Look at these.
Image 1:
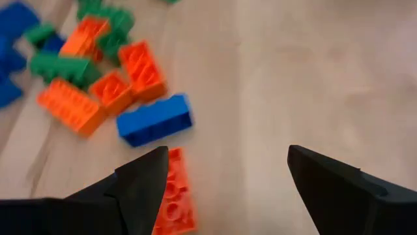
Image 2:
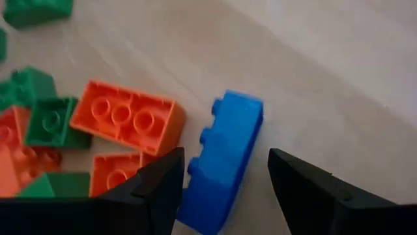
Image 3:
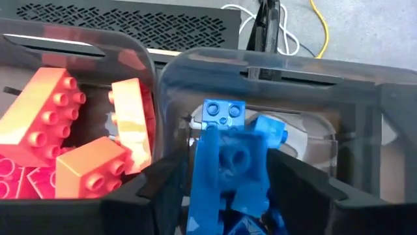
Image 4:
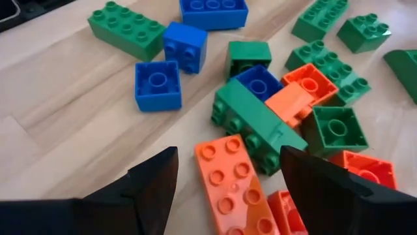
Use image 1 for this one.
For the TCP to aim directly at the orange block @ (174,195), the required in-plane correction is 39 millimetres left and 60 millimetres down.
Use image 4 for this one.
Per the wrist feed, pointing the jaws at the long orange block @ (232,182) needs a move down.
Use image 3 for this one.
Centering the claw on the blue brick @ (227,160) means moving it 0 millimetres left and 12 millimetres down.
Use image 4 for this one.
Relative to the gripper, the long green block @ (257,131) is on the right.
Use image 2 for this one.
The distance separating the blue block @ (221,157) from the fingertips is 13 millimetres.
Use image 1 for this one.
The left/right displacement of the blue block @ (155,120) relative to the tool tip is 59 millimetres left.
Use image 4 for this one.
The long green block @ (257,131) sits 129 millimetres from the camera.
